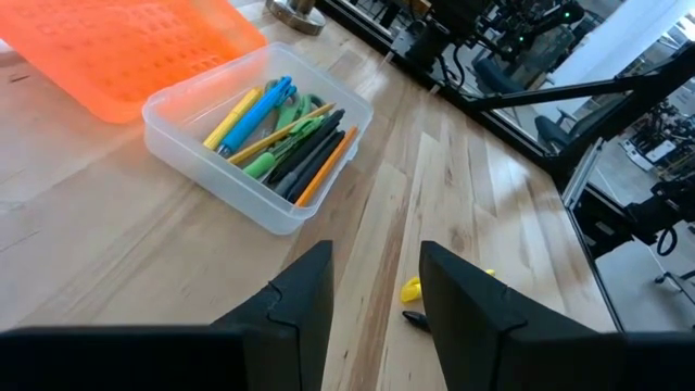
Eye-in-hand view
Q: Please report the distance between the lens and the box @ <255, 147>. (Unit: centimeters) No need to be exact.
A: 29 centimeters
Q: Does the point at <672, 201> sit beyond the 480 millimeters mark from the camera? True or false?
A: True
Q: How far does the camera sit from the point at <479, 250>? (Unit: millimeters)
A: 388 millimeters
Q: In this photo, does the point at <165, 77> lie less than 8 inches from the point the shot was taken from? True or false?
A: False
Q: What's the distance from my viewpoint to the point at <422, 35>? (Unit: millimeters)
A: 660 millimeters
